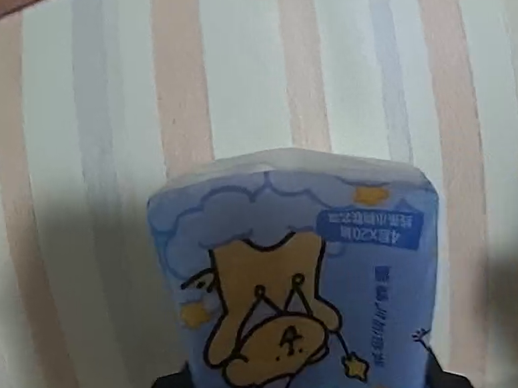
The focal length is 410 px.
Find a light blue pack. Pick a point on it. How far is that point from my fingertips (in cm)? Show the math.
Where the fingertips would meet: at (300, 331), depth ≈ 13.1 cm
Light blue pack: at (297, 260), depth ≈ 8.0 cm
Forward = object depth − fingertip depth = 8.0 − 13.1 = -5.1 cm
Right of the fingertips ≈ 0.0 cm
Down from the fingertips ≈ -2.8 cm
Total distance = √(forward² + right² + down²) = √((-5.1)² + 0.0² + (-2.8)²) = 5.8 cm
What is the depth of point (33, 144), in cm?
13.6
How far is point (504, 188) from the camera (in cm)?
14.9
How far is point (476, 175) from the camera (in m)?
0.15
